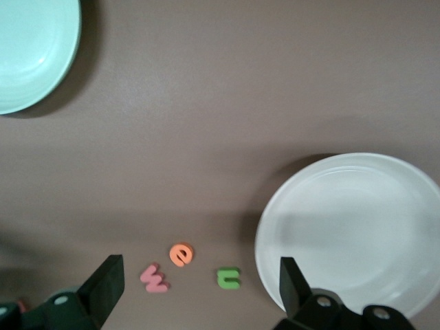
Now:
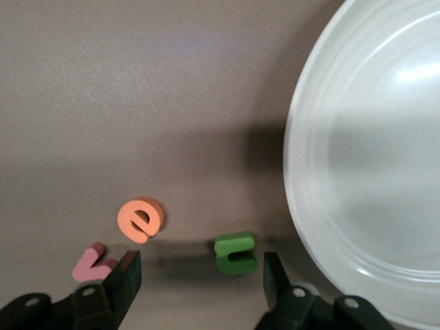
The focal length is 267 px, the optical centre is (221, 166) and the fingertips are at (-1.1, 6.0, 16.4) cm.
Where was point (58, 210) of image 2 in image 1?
[137, 243]
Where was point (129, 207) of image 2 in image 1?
[177, 247]
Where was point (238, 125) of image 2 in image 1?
[239, 212]
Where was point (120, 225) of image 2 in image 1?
[170, 256]
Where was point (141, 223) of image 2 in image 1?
[182, 256]
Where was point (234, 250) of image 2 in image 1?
[227, 276]
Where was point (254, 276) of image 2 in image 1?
[236, 290]
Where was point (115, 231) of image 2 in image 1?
[167, 258]
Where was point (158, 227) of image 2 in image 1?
[190, 260]
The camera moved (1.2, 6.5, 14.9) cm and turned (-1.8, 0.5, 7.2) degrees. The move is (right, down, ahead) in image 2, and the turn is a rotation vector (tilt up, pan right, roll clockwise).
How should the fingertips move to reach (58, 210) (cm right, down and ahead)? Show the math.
Same point in image 1: (137, 243)
Lens distortion: small
Corrected for the turn = (137, 243) rotated by (1.8, -0.5, -7.2) degrees = (145, 244)
Parallax in x = 145 - 58 = 87 px
Pixels from centre = 145 - 221 = -76 px
Depth = (focal length × move right - pixels from centre × move ahead) / parallax = (267 × 1.2 - (-76) × 14.9) / 87 = (320.4 - (-1132.4)) / 87 = 1452.8 / 87 = 16.7 cm
Right of the camera ≈ -10.4 cm
Down from the camera ≈ 2.8 cm
Offset = (right, down, depth) - fingertips = (-10.4, 2.8, 16.7) - (-1.1, 6.0, 16.4) = (-9.3, -3.2, 0.3) cm
Between the fingers? no
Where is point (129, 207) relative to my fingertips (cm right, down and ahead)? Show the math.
Same point in image 1: (177, 247)
Lens distortion: small
Corrected for the turn = (177, 247) rotated by (1.8, -0.5, -7.2) degrees = (185, 243)
Parallax in x = 185 - 129 = 56 px
Pixels from centre = 185 - 221 = -36 px
Depth = (focal length × move right - pixels from centre × move ahead) / parallax = (267 × 1.2 - (-36) × 14.9) / 56 = (320.4 - (-536.4)) / 56 = 856.8 / 56 = 15.3 cm
Right of the camera = (x - centre x) × depth / focal length = (129 - 221) × 15.3 / 267 = -5.3 cm
Down from the camera = (y - centre y) × depth / focal length = (207 - 166) × 15.3 / 267 = 2.3 cm
Offset = (right, down, depth) - fingertips = (-5.3, 2.3, 15.3) - (-1.1, 6.0, 16.4) = (-4.2, -3.7, -1.1) cm
Between the fingers? no
